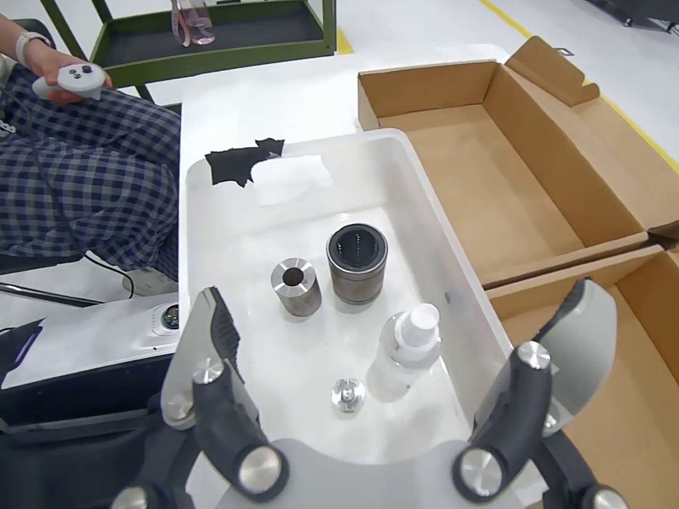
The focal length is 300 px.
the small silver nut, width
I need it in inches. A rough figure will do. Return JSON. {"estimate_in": 1}
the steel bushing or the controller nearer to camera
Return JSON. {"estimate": "steel bushing"}
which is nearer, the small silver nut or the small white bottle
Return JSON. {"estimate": "small white bottle"}
